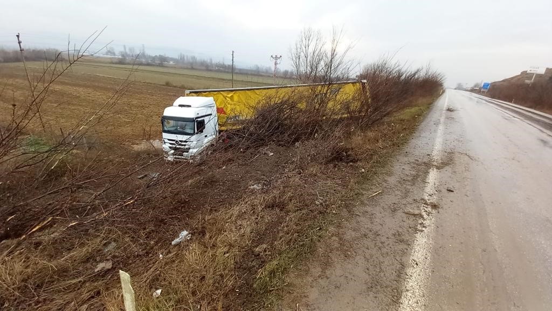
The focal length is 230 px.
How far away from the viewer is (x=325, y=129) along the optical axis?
8094 millimetres

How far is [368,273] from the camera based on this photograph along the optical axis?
266 centimetres

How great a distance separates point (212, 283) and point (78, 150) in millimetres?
7427

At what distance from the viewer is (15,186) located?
314 centimetres

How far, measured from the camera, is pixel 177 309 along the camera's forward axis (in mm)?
2145

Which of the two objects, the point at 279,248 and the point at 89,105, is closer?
the point at 279,248

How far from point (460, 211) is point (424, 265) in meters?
1.89

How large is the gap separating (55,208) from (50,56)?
6.29 ft

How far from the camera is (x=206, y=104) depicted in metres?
9.84

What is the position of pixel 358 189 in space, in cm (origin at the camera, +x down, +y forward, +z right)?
(68, 458, 164)

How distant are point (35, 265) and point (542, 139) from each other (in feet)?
52.1

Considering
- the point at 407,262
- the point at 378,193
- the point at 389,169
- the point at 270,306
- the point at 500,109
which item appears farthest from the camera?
the point at 500,109

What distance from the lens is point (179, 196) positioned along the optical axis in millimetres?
4020

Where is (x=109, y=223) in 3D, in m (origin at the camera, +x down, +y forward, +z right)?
(0.93, 3.12, -2.26)

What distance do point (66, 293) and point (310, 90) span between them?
351 inches

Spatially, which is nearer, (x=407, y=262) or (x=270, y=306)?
(x=270, y=306)

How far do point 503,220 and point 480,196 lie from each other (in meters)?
0.82

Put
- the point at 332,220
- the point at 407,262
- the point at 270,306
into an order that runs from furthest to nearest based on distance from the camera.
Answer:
the point at 332,220, the point at 407,262, the point at 270,306

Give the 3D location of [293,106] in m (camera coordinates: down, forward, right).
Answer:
(-1.93, 8.98, 0.68)

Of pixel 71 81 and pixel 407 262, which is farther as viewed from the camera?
pixel 71 81

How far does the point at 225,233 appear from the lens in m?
3.08

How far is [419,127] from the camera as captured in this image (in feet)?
35.6

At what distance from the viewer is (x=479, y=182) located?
5176mm
